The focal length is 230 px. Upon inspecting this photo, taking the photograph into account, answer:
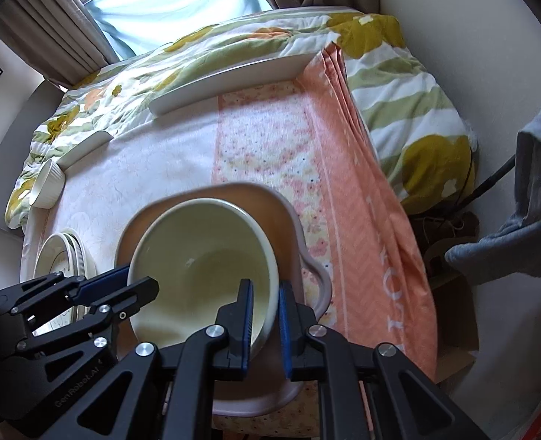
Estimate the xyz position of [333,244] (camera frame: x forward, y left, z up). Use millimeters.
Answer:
(179, -51, -20)

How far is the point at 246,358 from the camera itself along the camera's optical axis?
6.6 cm

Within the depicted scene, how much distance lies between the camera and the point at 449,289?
2.029 ft

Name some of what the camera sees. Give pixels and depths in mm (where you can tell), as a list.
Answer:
- cream bowl [203,262]: 156 mm
- pinkish-brown dish [292,228]: 129 mm
- small white ramekin [47,183]

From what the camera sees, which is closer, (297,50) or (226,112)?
(226,112)

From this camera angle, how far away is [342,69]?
187 mm

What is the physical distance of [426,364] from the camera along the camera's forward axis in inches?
4.29

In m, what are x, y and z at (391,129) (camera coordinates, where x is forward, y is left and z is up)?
(0.398, -0.251, 0.188)

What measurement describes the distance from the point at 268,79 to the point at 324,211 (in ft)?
0.652

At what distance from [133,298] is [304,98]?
0.878 feet

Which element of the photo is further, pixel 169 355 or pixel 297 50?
pixel 297 50

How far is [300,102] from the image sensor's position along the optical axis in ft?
0.808

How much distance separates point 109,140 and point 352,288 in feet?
1.420

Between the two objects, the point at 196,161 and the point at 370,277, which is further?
the point at 196,161

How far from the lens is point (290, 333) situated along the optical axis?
0.075 m

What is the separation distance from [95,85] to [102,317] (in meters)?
1.563

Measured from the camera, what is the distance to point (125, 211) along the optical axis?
0.817ft

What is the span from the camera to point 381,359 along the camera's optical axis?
60 millimetres
